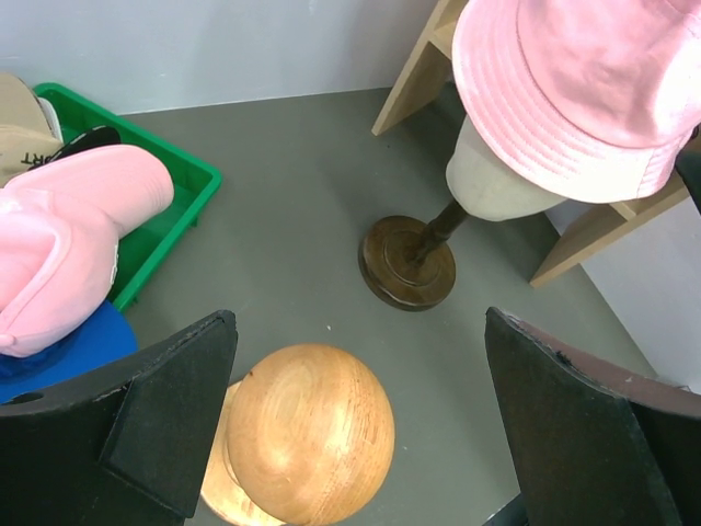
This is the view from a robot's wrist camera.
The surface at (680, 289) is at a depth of 70.1 cm.
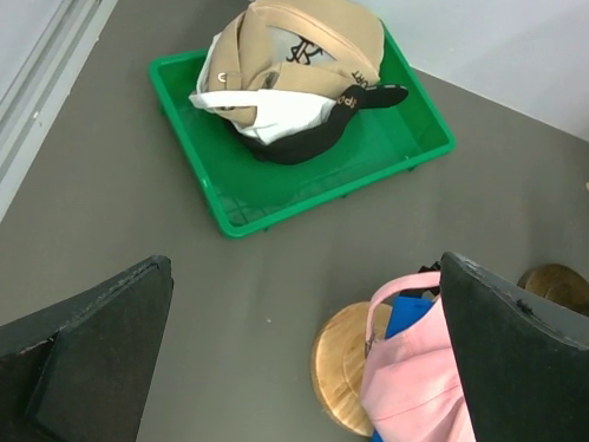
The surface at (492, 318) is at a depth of 10.6 cm.
